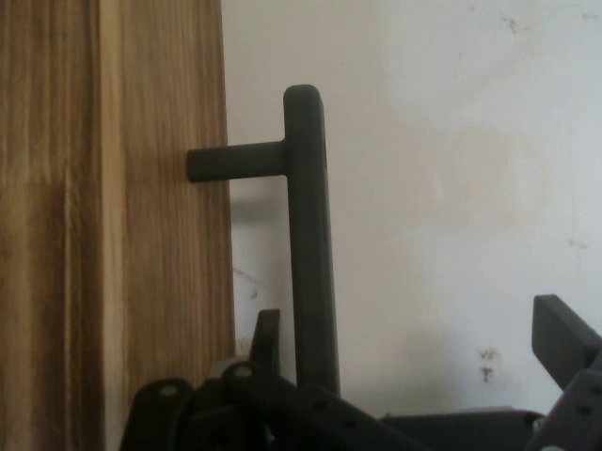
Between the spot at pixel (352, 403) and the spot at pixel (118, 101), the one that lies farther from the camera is the spot at pixel (352, 403).
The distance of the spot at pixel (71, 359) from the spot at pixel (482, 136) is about 8.0 inches.
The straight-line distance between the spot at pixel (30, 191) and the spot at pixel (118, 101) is 1.5 inches.
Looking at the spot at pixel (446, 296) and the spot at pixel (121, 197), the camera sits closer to the spot at pixel (121, 197).
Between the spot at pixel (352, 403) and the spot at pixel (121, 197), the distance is 6.0 inches.
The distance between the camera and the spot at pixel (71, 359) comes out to 6.2 inches.
